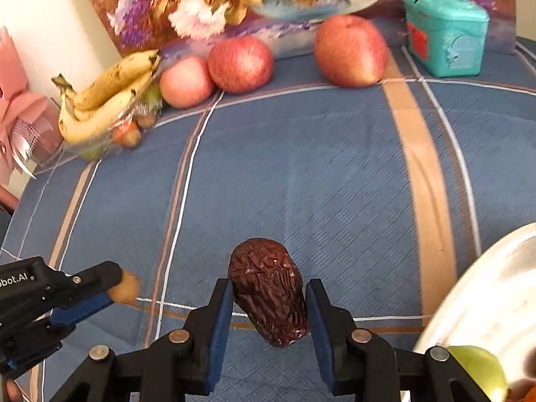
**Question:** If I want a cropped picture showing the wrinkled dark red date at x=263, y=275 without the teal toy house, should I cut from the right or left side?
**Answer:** right

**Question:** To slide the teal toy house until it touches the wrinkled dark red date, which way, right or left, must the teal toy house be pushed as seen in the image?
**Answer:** left

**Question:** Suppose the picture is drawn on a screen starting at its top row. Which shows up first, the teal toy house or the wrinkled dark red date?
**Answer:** the teal toy house

